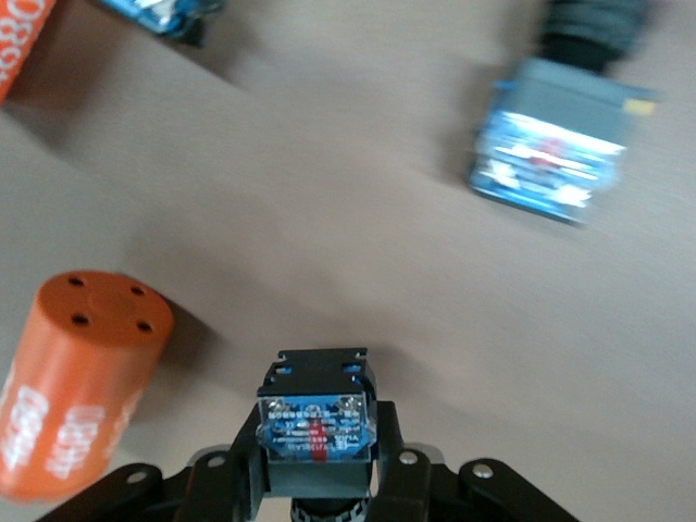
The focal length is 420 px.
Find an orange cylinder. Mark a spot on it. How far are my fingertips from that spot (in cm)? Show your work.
Where the fingertips would meet: at (324, 425), depth ≈ 16.4 cm
Orange cylinder: at (82, 381), depth ≈ 14.1 cm
Ahead = object depth - fingertip depth = 14.1 - 16.4 = -2.3 cm
Right of the fingertips ≈ -8.0 cm
Down from the fingertips ≈ -2.3 cm
Distance = sqrt(ahead^2 + right^2 + down^2) = sqrt((-2.3)^2 + (-8.0)^2 + (-2.3)^2) = 8.6 cm
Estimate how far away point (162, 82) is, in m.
0.147
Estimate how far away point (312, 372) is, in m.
0.140
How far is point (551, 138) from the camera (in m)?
0.117
